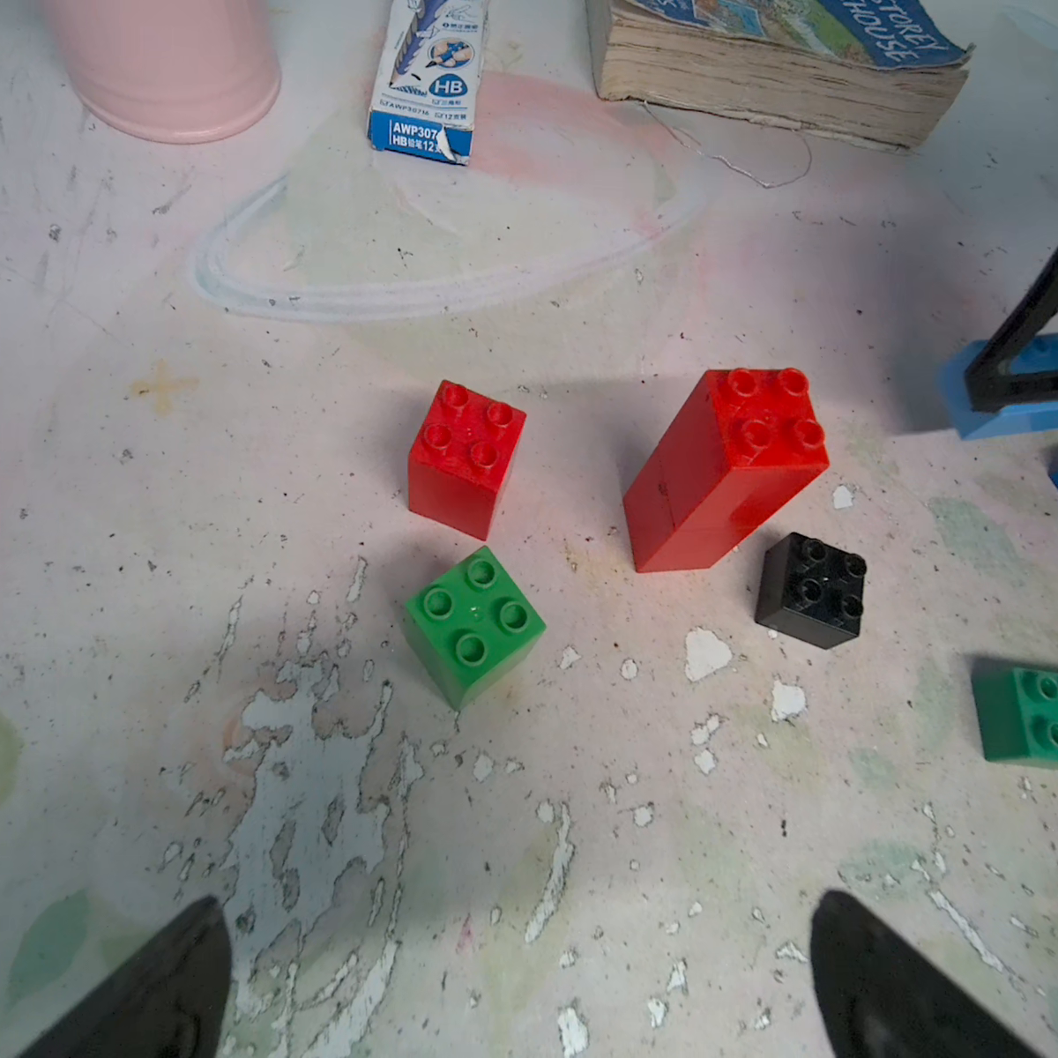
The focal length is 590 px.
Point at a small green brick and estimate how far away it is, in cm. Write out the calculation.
Location: (471, 622)
Opposite edges: (436, 581), (505, 674)
Size in the image = sqrt((505 - 436)**2 + (674 - 581)**2) = 116 px
Physical size ~ 3.3 cm
Distance from the camera = focal length * physical size / size in the image = 590 * 3.3 / 116 = 16.8 cm
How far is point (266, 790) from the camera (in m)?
0.192
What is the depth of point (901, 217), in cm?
33.2
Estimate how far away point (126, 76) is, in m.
0.248
